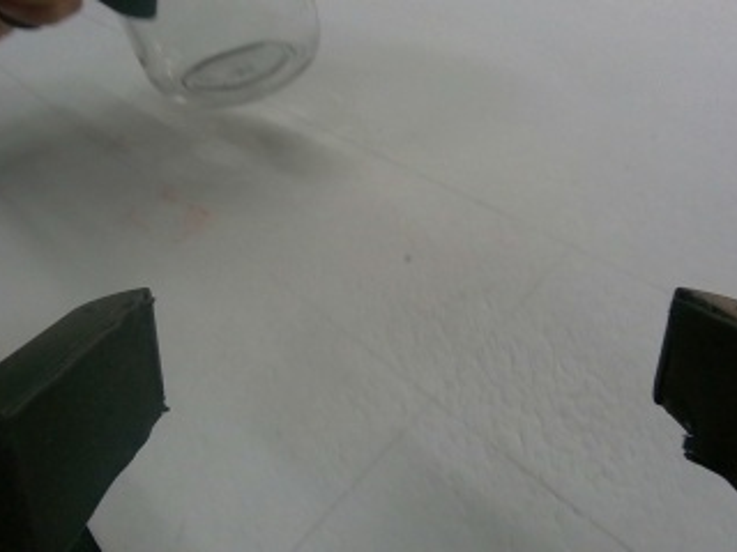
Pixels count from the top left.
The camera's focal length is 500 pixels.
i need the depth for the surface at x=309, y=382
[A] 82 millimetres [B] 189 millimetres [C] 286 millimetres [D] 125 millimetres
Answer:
B
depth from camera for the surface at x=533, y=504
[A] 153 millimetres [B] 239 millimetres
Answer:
A
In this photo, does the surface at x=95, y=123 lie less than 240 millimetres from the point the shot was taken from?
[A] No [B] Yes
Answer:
A
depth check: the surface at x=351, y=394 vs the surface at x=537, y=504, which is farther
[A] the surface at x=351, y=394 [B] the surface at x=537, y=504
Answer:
A
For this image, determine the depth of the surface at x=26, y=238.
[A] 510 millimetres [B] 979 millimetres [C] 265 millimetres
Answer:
C
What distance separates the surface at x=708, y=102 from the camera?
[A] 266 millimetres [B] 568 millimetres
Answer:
A
